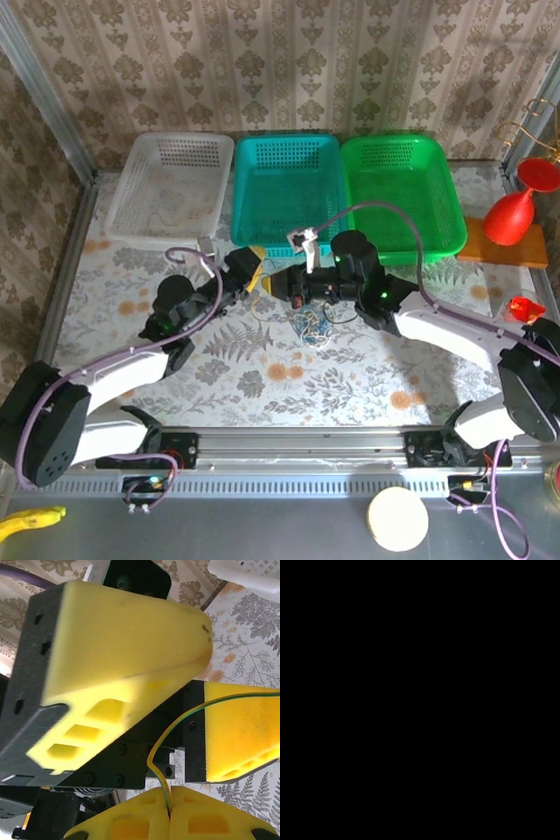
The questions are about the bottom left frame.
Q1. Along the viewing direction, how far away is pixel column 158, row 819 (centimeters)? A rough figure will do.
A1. Estimated at 7 centimeters.

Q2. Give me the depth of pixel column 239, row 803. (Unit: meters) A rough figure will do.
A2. Pixel column 239, row 803 sits about 0.30 meters away.

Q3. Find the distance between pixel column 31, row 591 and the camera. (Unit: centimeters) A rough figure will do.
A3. Estimated at 54 centimeters.

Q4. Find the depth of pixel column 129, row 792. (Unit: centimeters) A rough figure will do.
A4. Pixel column 129, row 792 sits about 47 centimeters away.

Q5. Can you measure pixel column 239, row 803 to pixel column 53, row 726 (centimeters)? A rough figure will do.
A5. Around 30 centimeters.

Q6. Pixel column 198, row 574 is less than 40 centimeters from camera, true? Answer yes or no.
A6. no

